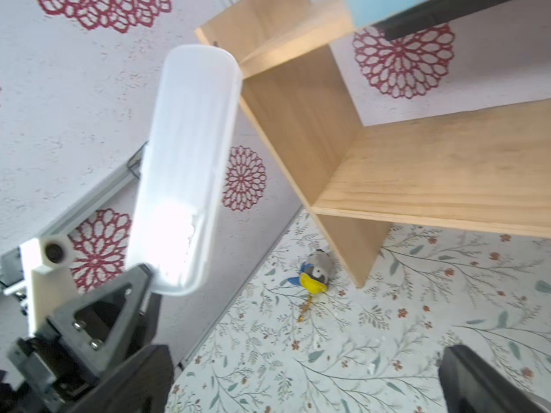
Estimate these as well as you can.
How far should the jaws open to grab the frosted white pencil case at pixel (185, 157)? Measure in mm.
85
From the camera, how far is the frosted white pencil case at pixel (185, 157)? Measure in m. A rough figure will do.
0.28
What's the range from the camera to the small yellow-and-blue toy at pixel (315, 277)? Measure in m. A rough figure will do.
0.59
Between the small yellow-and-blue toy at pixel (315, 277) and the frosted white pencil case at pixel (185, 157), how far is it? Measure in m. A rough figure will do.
0.39
